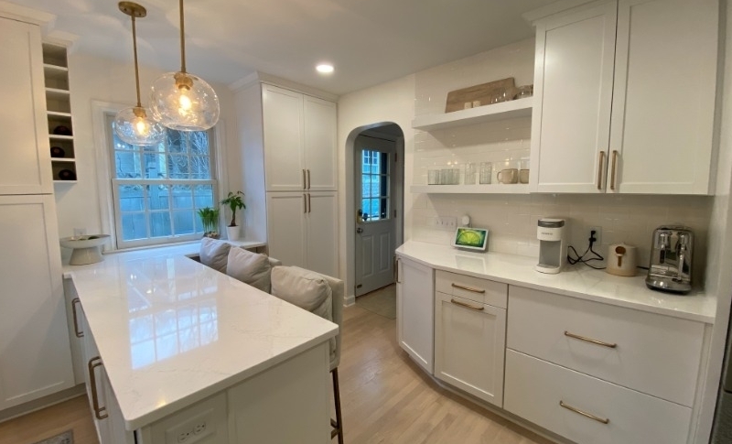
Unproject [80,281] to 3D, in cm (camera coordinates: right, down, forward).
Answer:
(-172, 36, 188)

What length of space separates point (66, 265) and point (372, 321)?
2647 millimetres

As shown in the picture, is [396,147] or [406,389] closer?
[406,389]

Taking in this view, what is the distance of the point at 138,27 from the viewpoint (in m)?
2.06

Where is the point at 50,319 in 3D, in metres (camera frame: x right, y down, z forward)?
(-2.13, 0.66, 2.12)

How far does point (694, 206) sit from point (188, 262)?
3.24 m

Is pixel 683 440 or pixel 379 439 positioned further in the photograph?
pixel 379 439

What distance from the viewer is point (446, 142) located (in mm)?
2747

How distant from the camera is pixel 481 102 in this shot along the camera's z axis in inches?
94.8

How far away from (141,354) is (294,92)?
283 cm

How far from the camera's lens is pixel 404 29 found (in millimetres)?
2122

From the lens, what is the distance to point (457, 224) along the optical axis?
274 centimetres

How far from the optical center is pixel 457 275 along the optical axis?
2061 millimetres

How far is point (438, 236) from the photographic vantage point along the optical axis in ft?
9.42

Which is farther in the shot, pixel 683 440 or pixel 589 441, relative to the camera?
pixel 589 441

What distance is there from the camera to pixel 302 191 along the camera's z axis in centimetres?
340

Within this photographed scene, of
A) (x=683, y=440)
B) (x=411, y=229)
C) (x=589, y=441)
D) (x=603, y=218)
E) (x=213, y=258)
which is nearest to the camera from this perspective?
(x=683, y=440)

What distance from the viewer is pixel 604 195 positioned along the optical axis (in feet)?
6.61

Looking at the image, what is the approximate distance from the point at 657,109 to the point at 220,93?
3543 mm

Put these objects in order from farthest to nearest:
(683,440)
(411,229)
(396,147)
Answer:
(396,147)
(411,229)
(683,440)

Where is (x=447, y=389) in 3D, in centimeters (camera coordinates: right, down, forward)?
(59, 121, 225)

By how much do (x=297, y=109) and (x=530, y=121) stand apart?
2.22 metres

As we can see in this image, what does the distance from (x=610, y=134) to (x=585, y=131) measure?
12 centimetres
